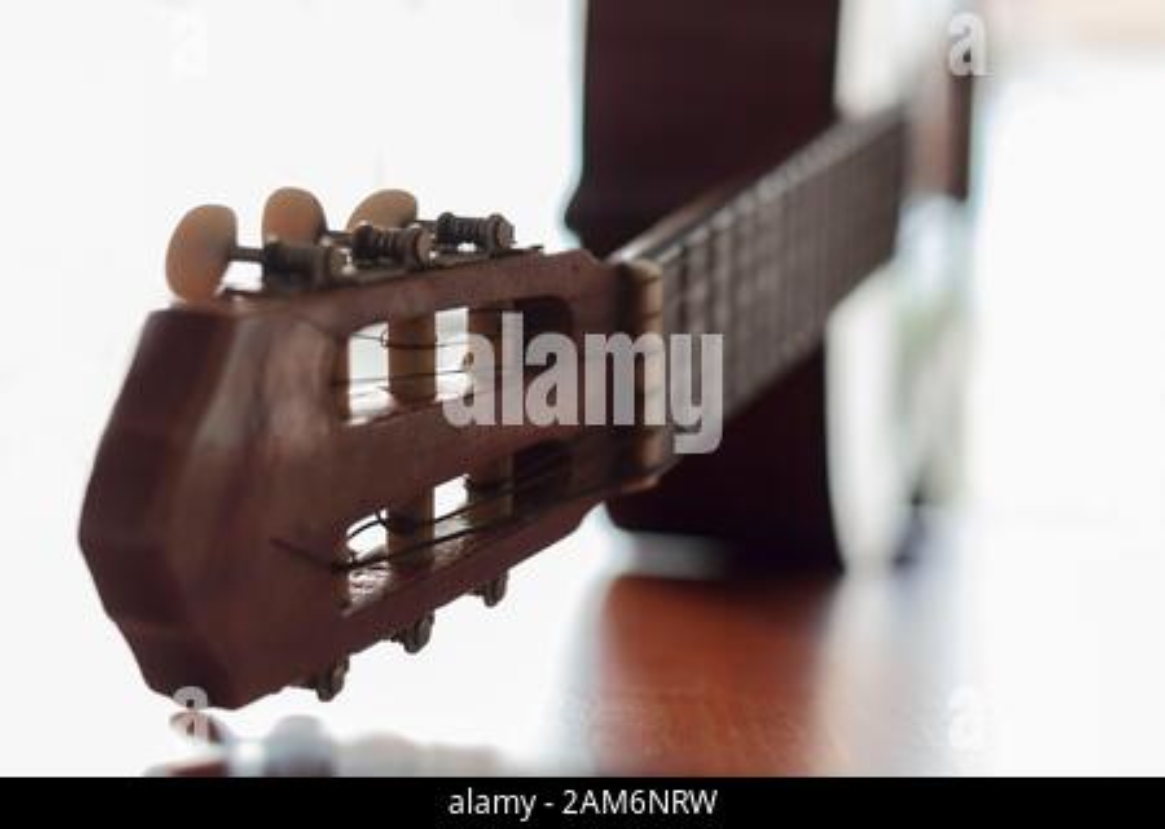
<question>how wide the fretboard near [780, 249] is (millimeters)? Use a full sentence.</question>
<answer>The real-world width of the fretboard near [780, 249] is close to 61 millimeters.</answer>
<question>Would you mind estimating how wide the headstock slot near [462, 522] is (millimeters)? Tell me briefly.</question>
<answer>The headstock slot near [462, 522] has a width of 18 millimeters.</answer>
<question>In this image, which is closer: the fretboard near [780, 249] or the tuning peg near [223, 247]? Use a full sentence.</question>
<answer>When the fretboard near [780, 249] and the tuning peg near [223, 247] are compared by distance to the camera, the closer is the tuning peg.</answer>
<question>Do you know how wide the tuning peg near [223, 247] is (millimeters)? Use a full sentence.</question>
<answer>The real width of the tuning peg near [223, 247] is roughly 18 millimeters.</answer>
